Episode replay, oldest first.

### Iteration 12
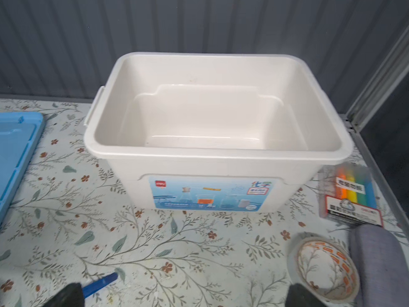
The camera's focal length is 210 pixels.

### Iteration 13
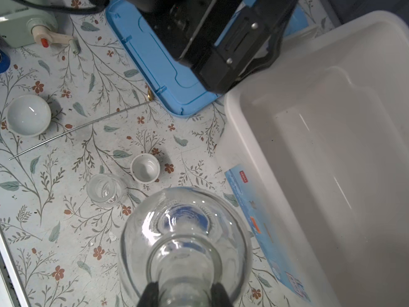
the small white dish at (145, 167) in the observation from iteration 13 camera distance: 35 cm.
